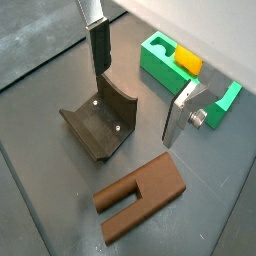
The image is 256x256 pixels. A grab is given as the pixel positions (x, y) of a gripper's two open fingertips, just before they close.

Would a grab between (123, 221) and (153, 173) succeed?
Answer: No

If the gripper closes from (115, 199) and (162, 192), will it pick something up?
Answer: No

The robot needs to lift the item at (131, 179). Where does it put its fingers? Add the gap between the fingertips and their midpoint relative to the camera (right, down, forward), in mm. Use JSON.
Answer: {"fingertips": [[128, 169], [151, 227]], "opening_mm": 85, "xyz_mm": [26, 91, 277]}

